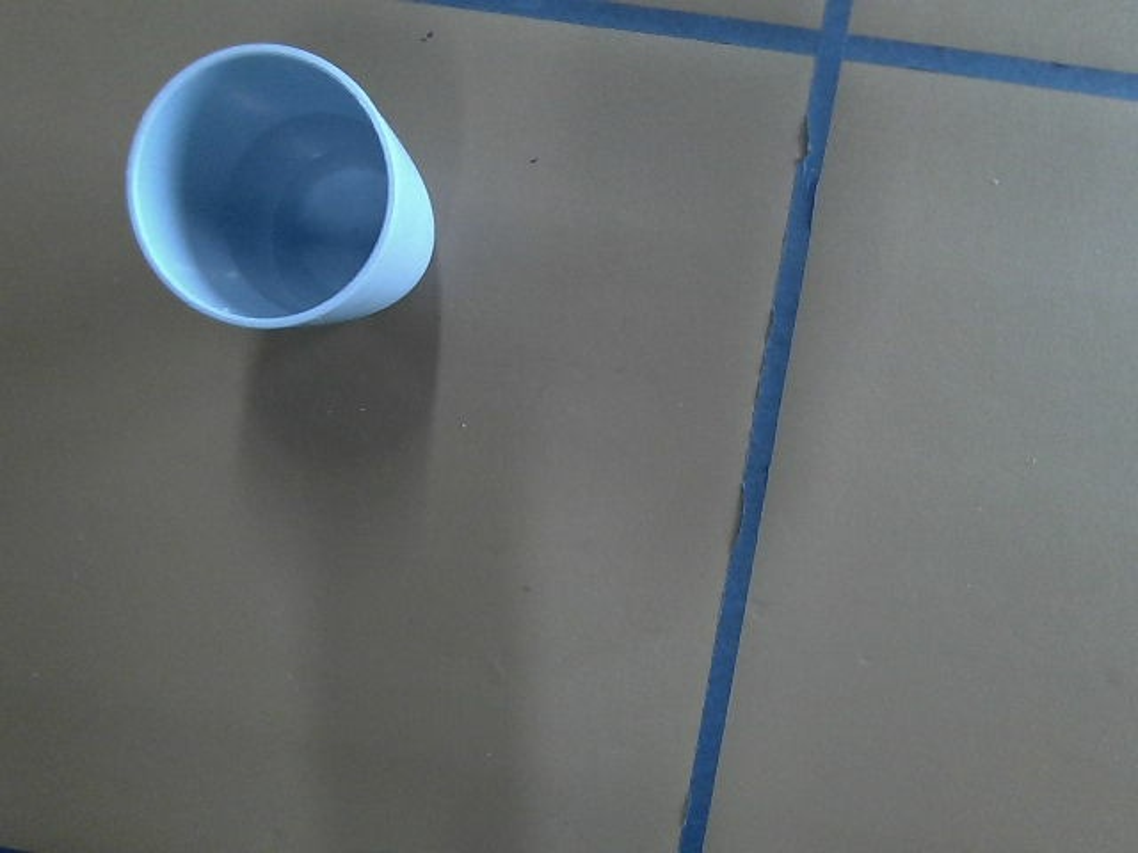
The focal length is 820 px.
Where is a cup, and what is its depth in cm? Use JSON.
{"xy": [278, 203], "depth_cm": 31.7}
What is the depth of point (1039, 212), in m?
0.323
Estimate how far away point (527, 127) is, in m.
0.329
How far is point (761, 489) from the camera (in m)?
0.338
